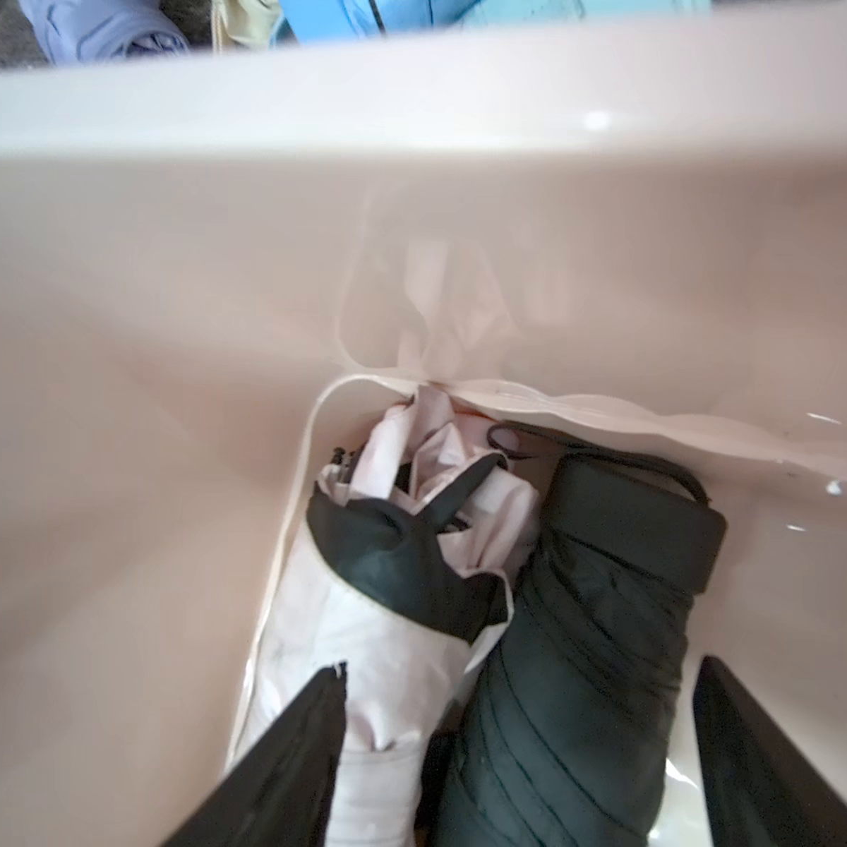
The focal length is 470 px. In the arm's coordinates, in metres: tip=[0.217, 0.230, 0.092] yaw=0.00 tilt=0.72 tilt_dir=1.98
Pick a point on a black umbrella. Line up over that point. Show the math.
Black umbrella: at (562, 745)
Spot straight below the gripper: (561, 648)
Gap right in the image: about 0.001 m
Gap up in the image: about -0.023 m
Image right, in the arm's axes = (cos(yaw), sin(yaw)) = (cos(0.00), sin(0.00)) = (1.000, 0.000)
Image up, in the arm's axes = (-sin(yaw), cos(yaw)) = (0.000, 1.000)
Move = gap right * image right + gap up * image up = 0.001 * (1.000, 0.000) + (-0.023) * (0.000, 1.000) = (0.001, -0.023) m
Target = tip + move = (0.217, 0.230) + (0.001, -0.023) = (0.218, 0.207) m
Length of the move = sqrt(0.001^2 + (-0.023)^2) = 0.023 m
Already lined up (within 0.02 m)? 0.023 >= 0.02, so no
